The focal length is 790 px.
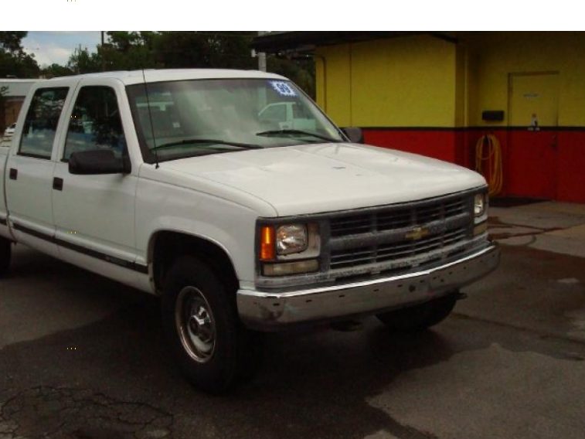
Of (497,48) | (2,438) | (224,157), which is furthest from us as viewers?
(497,48)

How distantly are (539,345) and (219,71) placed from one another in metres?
3.16

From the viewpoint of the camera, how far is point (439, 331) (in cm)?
607

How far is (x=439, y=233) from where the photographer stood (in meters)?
4.87

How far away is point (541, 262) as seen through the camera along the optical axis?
844 cm

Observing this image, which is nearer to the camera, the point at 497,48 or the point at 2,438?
the point at 2,438

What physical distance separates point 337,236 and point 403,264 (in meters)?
0.50

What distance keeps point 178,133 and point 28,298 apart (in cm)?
292

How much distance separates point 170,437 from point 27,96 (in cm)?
416

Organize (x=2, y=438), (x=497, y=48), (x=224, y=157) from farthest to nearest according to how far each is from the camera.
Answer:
(x=497, y=48) → (x=224, y=157) → (x=2, y=438)

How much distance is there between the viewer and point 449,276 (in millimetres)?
4797

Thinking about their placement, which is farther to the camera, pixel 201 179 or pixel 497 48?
pixel 497 48

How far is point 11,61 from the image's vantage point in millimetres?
62561

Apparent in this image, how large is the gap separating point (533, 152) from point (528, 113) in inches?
27.0

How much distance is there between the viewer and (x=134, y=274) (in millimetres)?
5305

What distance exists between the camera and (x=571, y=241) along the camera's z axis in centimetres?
958

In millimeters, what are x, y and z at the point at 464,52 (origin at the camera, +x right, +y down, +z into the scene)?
(3047, -2943, 14068)

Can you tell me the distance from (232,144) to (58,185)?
1.59m

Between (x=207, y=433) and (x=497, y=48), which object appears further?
(x=497, y=48)

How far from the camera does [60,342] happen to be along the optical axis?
6.01m

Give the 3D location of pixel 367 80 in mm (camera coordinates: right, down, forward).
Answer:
(1485, -2748, 15734)

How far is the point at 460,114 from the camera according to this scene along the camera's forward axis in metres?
14.2

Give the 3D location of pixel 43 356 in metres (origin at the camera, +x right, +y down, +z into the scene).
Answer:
(-1.80, 0.99, 5.67)
